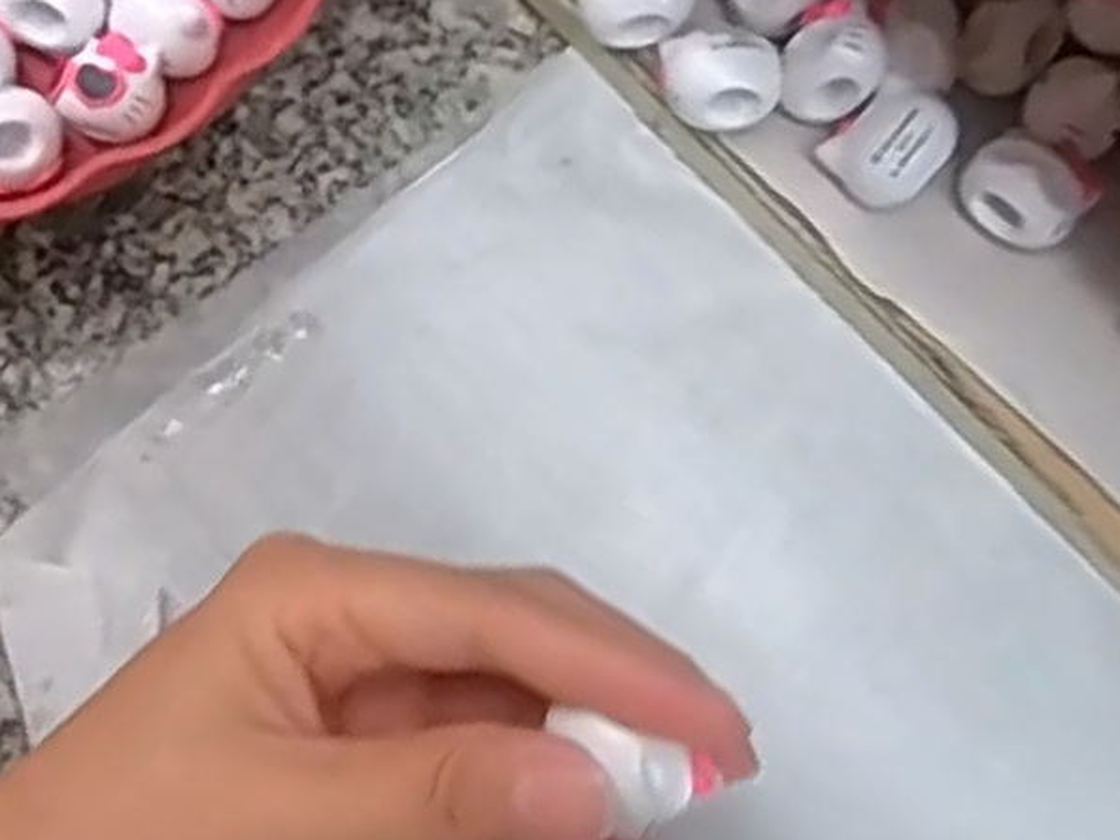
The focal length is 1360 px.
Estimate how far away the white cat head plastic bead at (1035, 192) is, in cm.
29.7
